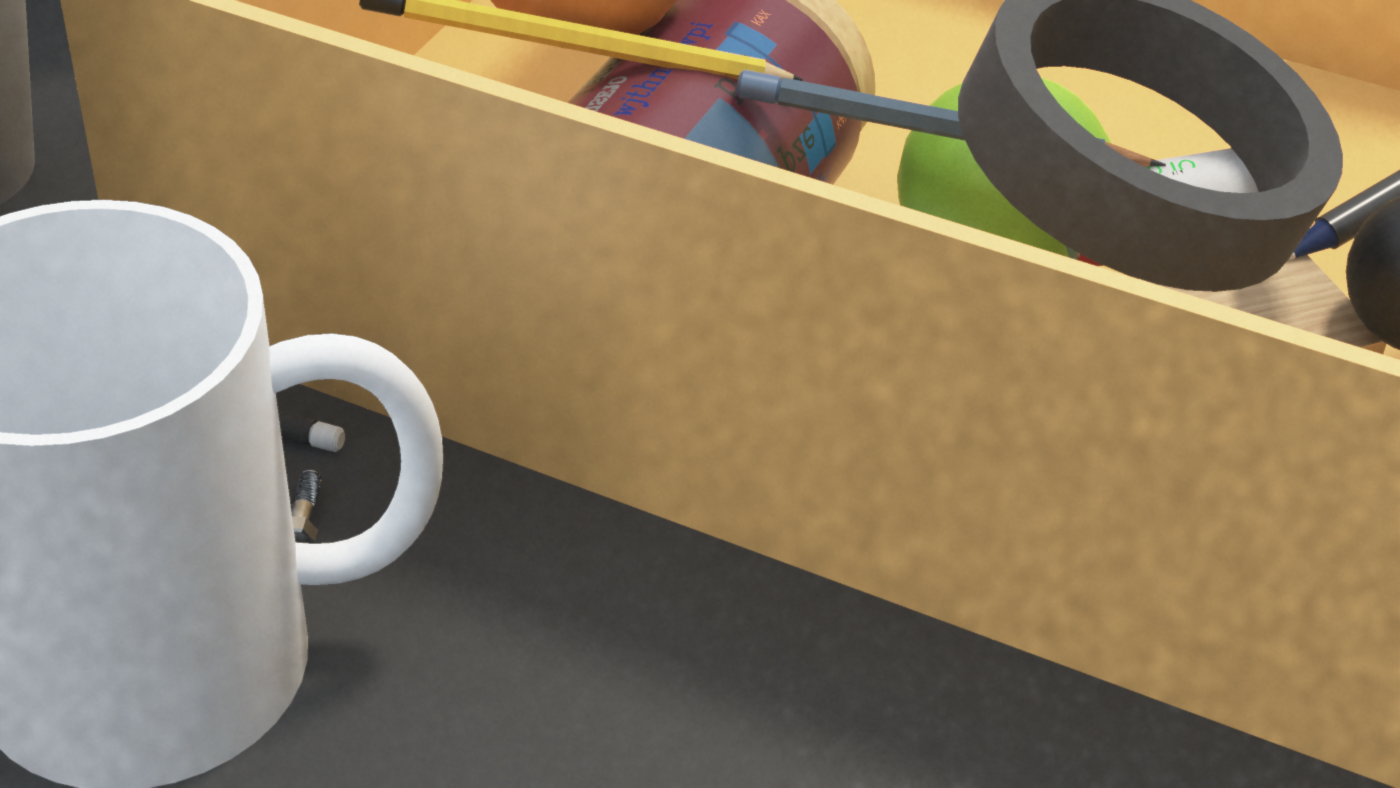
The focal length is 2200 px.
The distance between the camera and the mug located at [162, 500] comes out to 18.1 inches.
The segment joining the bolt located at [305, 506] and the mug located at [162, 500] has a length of 4.6 inches.
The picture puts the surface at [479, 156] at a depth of 21.1 inches.
